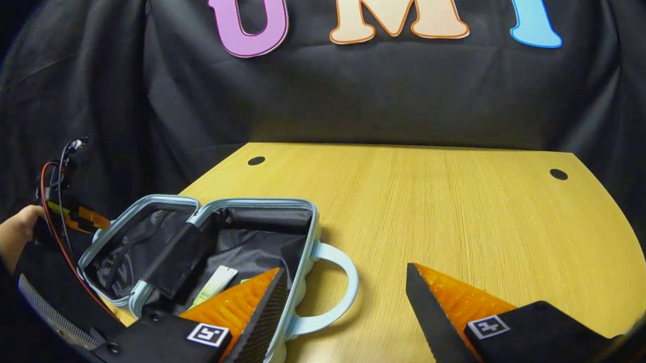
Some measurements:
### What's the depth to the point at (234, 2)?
~20.5 inches

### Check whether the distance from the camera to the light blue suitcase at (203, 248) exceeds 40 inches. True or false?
false

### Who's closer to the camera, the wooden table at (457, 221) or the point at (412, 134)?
the wooden table at (457, 221)

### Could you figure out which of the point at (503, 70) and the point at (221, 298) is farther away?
the point at (503, 70)

